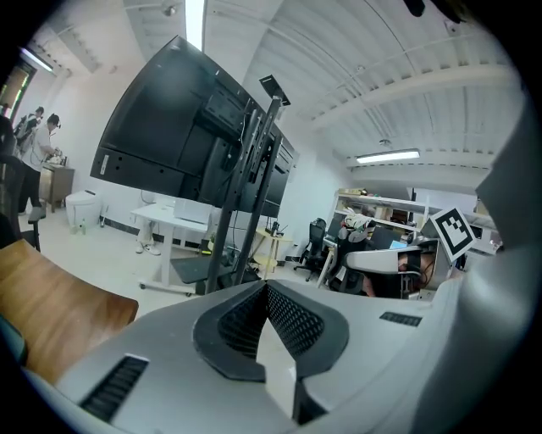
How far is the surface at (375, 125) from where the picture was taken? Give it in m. 1.63
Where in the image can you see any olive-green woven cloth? not visible
